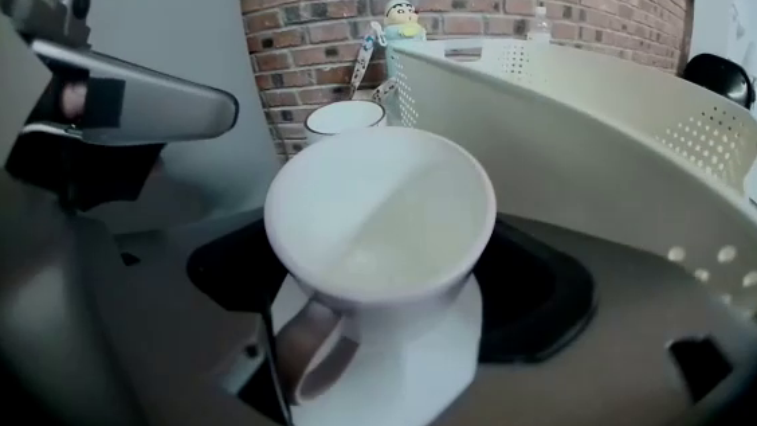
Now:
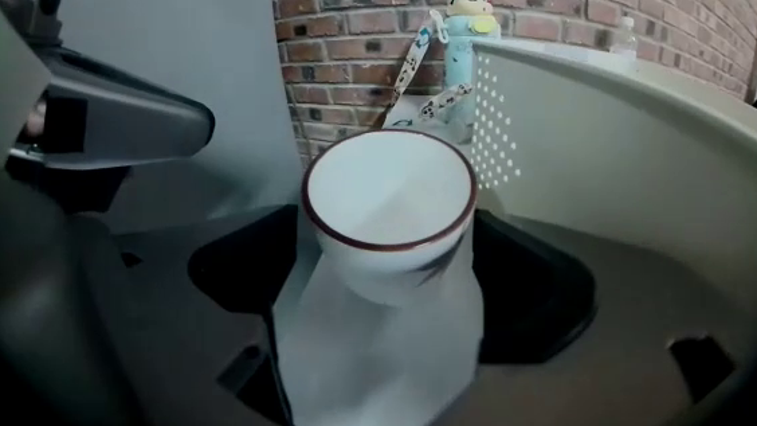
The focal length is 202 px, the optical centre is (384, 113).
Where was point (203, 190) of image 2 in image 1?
[203, 184]
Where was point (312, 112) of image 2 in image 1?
[284, 114]
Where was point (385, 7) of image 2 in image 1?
[338, 19]
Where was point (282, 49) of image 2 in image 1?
[253, 60]
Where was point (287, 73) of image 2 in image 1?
[260, 81]
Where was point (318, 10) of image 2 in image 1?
[282, 24]
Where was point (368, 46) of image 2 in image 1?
[327, 52]
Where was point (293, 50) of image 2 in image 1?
[262, 61]
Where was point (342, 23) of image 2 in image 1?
[304, 34]
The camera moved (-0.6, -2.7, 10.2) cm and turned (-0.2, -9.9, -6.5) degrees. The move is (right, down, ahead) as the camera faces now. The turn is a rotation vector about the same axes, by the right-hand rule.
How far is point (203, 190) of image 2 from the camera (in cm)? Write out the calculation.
Match in image 1: (203, 184)
Lens distortion: too large to triangulate
Depth ≈ 25.2 cm
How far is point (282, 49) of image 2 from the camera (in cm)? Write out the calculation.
Match in image 1: (253, 60)
Lens distortion: too large to triangulate
Depth ≈ 49.8 cm
